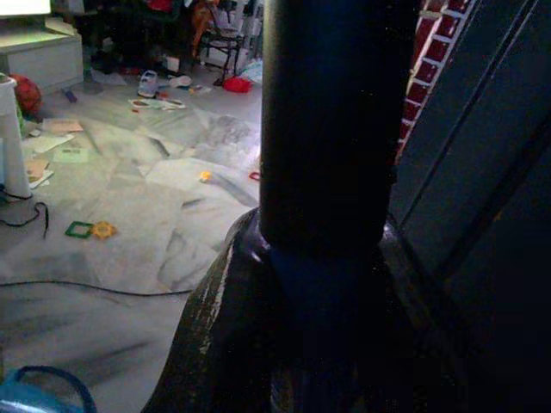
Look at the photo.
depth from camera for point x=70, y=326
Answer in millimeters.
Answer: 886 millimeters.
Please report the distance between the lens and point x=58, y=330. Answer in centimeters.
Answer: 87.2 centimeters.
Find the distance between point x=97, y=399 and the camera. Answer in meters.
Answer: 0.782 meters.
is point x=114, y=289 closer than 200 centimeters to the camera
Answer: Yes.
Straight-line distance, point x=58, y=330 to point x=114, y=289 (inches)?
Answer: 6.6 inches.
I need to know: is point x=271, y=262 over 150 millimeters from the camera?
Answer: No.
